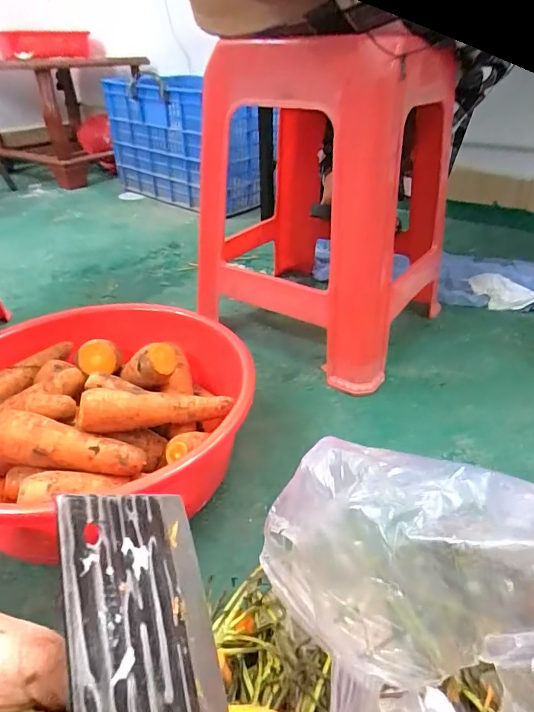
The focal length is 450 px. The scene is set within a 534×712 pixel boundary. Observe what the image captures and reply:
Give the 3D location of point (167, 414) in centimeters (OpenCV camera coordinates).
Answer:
(-10.9, 6.4, 50.1)

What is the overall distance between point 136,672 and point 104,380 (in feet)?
1.27

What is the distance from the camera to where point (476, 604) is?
232 mm

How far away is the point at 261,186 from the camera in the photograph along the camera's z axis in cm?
157.0

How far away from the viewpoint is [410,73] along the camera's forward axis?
1.966ft

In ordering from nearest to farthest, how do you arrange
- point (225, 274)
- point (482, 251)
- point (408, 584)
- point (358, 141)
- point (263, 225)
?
point (408, 584)
point (358, 141)
point (225, 274)
point (263, 225)
point (482, 251)

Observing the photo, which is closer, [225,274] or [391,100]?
[391,100]

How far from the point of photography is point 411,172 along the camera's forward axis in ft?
2.78

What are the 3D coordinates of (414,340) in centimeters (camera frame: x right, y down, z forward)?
(28.1, -2.9, 86.3)

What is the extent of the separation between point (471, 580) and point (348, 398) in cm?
47.7

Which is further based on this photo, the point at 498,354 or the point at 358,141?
the point at 498,354

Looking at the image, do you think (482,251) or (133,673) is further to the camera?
(482,251)

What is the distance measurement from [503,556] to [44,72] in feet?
6.80

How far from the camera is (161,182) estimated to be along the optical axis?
157.3 cm

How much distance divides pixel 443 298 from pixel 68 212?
1.26 meters

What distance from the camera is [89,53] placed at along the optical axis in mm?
1852

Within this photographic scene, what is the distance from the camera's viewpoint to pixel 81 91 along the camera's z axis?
2.11 meters

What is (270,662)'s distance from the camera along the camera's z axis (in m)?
0.36

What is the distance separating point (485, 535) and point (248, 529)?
32.5cm

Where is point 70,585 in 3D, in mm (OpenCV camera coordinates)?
(-77, 90, 179)

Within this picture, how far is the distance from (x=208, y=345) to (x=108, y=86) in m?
1.47

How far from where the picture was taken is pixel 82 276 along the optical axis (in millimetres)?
1129

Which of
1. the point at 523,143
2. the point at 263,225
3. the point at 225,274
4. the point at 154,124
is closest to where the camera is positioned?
the point at 225,274
